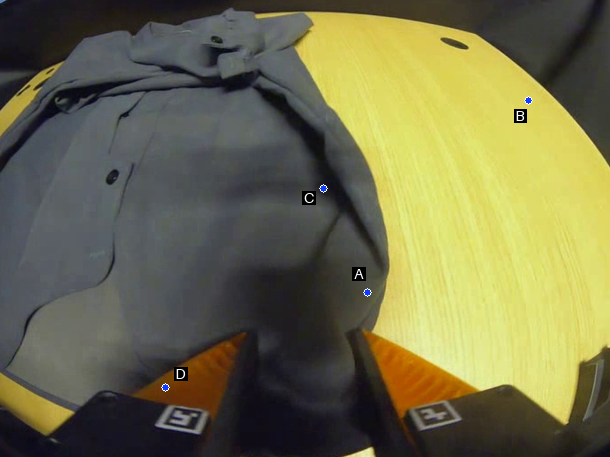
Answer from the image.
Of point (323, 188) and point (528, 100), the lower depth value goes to point (323, 188).
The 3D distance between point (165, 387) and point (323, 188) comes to 15.9 cm.
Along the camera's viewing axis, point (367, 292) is 15.2 cm out.
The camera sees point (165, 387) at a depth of 8.2 cm.
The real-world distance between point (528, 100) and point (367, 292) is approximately 40.4 cm.
